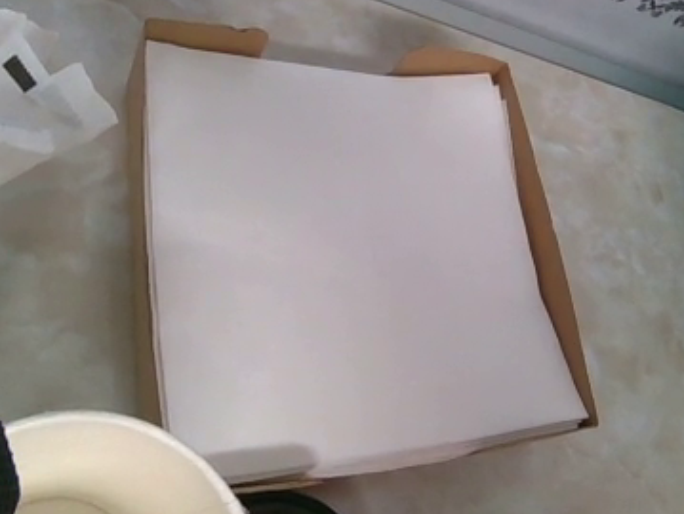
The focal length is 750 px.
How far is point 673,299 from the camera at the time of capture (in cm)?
49.0

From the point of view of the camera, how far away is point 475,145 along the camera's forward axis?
414mm

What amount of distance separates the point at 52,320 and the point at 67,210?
2.11 inches

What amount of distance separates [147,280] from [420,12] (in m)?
0.28

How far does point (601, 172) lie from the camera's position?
50.5 centimetres

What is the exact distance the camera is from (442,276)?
14.93 inches

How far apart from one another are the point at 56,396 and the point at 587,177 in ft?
1.15

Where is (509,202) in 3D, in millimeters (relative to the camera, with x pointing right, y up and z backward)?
(93, 30, -410)

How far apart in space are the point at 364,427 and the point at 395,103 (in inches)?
6.87

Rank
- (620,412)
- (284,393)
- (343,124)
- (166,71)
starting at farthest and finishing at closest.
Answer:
(620,412)
(343,124)
(166,71)
(284,393)

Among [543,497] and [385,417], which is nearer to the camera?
[385,417]

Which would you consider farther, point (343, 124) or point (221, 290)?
point (343, 124)

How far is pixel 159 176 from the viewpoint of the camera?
0.34 metres

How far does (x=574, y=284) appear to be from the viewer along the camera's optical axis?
463 millimetres

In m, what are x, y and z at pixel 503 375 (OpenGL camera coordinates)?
(0.079, -0.057, -0.368)

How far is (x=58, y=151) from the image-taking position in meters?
0.16

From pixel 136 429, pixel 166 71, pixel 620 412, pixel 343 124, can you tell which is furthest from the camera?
pixel 620 412

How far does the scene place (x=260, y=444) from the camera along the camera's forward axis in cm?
31.7

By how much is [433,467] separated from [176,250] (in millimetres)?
172

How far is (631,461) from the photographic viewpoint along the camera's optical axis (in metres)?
0.43

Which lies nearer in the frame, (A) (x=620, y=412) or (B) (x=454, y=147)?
(B) (x=454, y=147)

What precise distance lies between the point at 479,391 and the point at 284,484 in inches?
4.21

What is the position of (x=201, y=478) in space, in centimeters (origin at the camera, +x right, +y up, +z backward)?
(-3.5, -5.5, -19.5)
